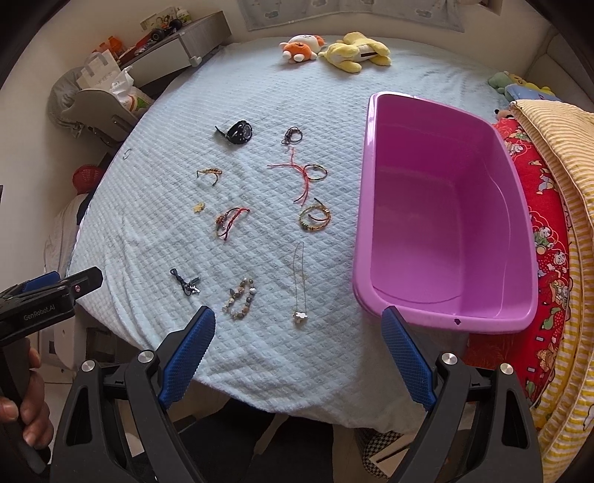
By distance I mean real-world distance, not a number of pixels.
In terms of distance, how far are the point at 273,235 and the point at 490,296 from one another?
39.8cm

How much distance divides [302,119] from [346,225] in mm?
337

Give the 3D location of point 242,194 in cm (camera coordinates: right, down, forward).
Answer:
(-12.1, -13.0, 47.6)

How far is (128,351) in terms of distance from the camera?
0.885m

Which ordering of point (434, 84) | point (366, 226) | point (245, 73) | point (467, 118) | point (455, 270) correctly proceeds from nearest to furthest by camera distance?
point (366, 226) < point (467, 118) < point (455, 270) < point (434, 84) < point (245, 73)

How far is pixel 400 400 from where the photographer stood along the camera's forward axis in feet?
0.981

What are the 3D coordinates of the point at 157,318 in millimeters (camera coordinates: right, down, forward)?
(-303, 139, 412)

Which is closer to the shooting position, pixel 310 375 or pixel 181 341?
pixel 181 341

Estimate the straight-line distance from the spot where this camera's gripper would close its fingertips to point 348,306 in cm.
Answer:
26.3

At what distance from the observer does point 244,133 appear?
51.7 cm

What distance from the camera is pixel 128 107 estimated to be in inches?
27.83

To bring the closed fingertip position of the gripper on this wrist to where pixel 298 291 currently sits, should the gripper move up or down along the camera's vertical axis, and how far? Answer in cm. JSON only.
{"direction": "down", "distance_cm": 2.9}

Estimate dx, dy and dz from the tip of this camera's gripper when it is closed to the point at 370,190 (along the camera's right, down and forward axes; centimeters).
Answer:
(7.7, -10.6, 10.4)

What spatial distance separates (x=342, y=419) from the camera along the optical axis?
31.3 cm

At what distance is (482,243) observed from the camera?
30.2cm

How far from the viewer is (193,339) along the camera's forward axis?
9.1 cm

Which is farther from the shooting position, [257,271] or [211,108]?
[211,108]

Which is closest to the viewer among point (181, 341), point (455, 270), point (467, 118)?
point (181, 341)

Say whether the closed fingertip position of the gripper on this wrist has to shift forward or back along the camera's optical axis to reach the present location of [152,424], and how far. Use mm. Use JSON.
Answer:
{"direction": "back", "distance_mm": 86}

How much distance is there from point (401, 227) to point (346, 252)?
0.396ft

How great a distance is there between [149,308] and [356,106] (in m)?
0.739

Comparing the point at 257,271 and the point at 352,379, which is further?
the point at 257,271

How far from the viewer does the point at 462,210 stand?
384 millimetres

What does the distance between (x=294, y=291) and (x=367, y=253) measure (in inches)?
8.33

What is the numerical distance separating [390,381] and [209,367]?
324mm

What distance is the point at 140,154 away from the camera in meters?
0.623

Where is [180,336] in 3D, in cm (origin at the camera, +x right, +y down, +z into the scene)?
(-5.2, 3.6, 8.7)
